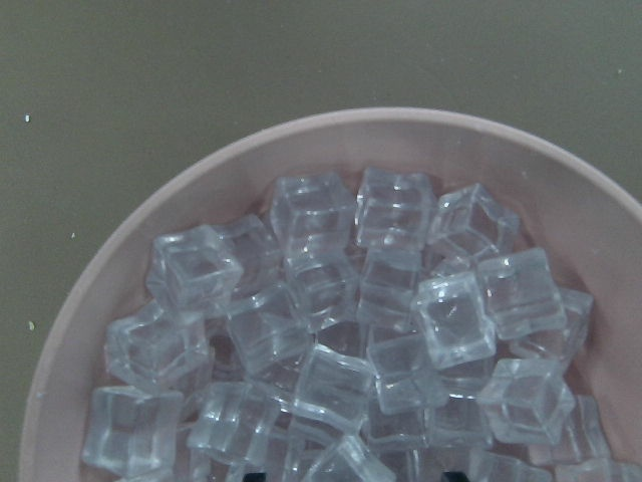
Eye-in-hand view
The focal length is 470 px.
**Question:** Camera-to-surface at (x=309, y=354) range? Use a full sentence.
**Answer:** In camera coordinates, the surface at (x=309, y=354) has a depth of 16.4 centimetres.

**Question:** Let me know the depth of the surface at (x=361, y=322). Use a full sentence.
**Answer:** From the lens, the surface at (x=361, y=322) is about 16.8 centimetres away.

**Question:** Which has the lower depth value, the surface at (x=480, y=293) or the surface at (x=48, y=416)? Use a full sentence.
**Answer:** Between the surface at (x=48, y=416) and the surface at (x=480, y=293), the nearer to the camera turns out to be the surface at (x=48, y=416).

